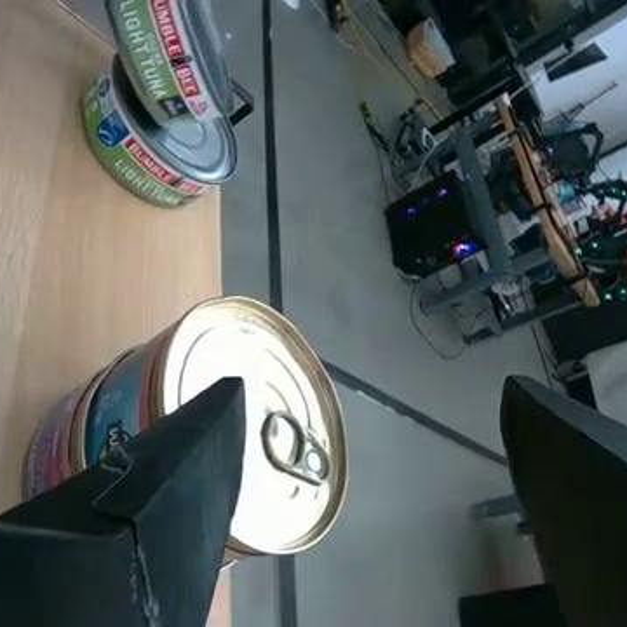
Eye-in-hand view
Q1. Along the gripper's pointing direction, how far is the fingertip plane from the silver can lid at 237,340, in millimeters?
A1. 81 mm.

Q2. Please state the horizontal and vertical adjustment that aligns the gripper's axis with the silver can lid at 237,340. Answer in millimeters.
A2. Left: 43 mm / down: 23 mm.

